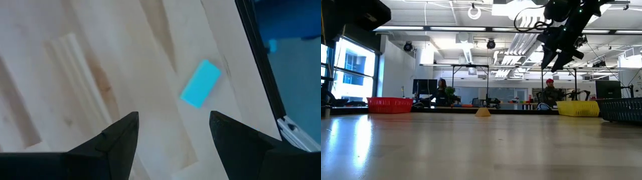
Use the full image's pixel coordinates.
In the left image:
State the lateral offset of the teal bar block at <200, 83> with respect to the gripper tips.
Measured sideways from the fingers, the position of the teal bar block at <200, 83> is 4.2 cm right.
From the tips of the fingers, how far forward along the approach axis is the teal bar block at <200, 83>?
Ignoring sideways offset, the teal bar block at <200, 83> is ahead of the fingertips along the tool axis by 11.4 cm.
